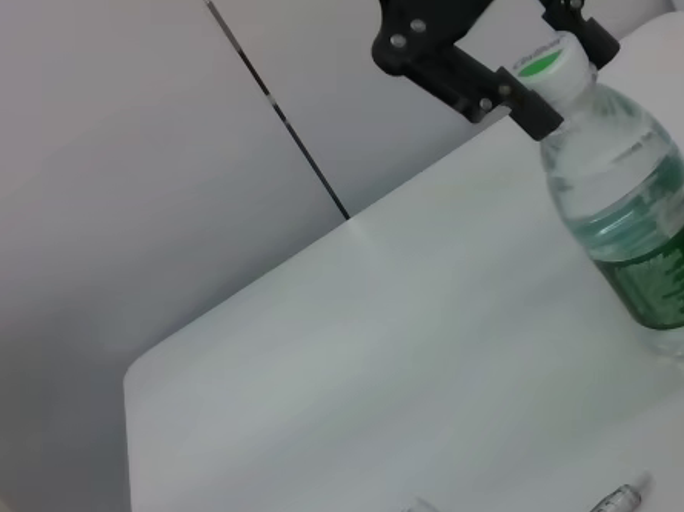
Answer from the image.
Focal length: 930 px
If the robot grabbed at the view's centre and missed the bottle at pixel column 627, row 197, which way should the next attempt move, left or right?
right
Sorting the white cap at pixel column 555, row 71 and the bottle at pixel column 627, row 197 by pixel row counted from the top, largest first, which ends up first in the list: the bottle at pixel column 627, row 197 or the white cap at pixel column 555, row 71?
the bottle
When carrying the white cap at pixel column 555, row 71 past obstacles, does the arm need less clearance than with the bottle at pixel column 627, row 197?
yes
